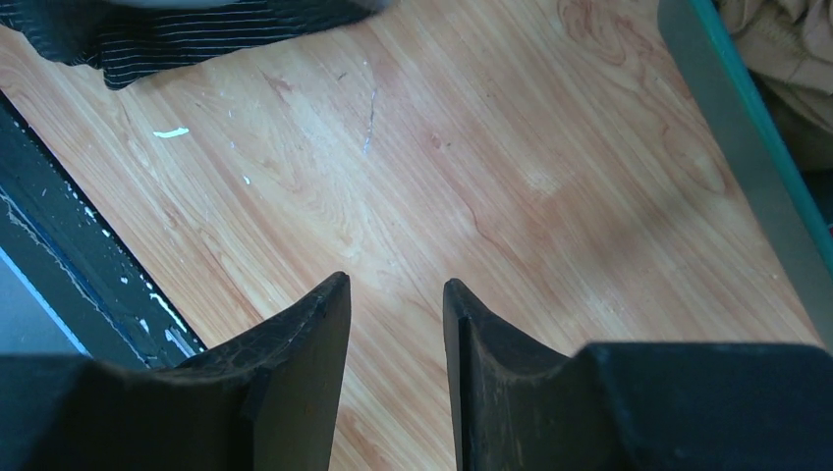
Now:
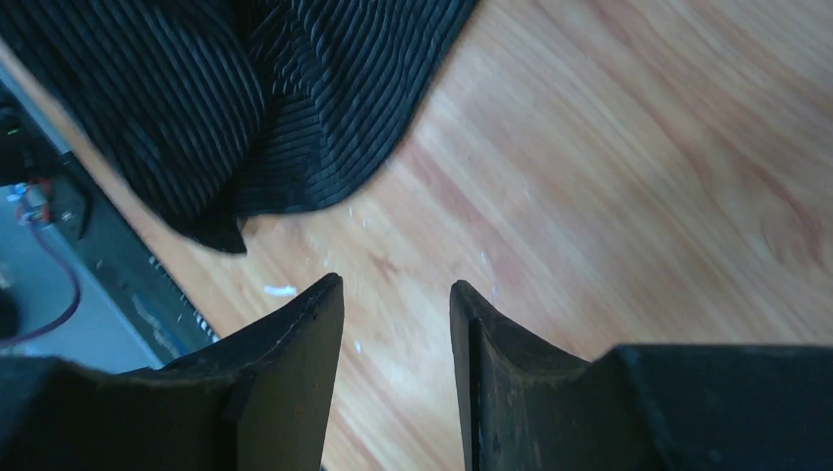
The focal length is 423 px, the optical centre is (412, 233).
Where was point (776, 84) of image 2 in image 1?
out of view
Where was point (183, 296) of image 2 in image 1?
[53, 164]
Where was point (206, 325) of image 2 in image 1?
[80, 198]
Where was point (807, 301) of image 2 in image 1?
[586, 64]
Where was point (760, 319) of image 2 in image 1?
[560, 84]
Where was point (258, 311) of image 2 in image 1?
[143, 162]
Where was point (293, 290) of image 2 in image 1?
[185, 133]
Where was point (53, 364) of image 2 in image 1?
on the gripper
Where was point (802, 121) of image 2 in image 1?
out of view
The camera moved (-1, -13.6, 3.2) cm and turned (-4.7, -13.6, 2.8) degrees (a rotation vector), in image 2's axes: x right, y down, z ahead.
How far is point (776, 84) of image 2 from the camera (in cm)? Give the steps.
In image 1: out of view, so can't triangulate
Depth by eye ≈ 13.8 cm
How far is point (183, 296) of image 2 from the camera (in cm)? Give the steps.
In image 1: (53, 164)
Lens distortion: small
With the camera's turn undone = (53, 164) rotated by (4.7, 13.6, -2.8) degrees = (192, 154)
Disparity in y = 154 − 296 = -142 px
Pixels from centre = 154 − 233 = -79 px
Depth = (focal length × move down − pixels from centre × move ahead) ÷ disparity = (423 × (-13.6) − (-79) × 3.2) ÷ (-142) = (-5752.8 − (-252.8)) ÷ (-142) = -5500 ÷ (-142) = 38.7 cm
